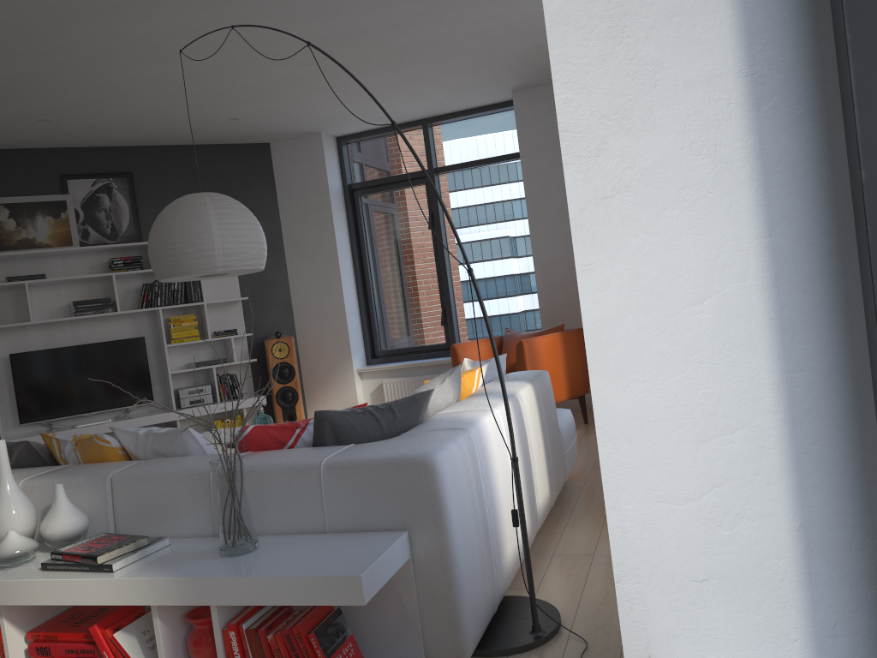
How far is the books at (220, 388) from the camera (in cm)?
727.9
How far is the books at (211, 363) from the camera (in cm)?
726.0
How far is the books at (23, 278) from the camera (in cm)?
658.0
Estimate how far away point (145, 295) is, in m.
6.96
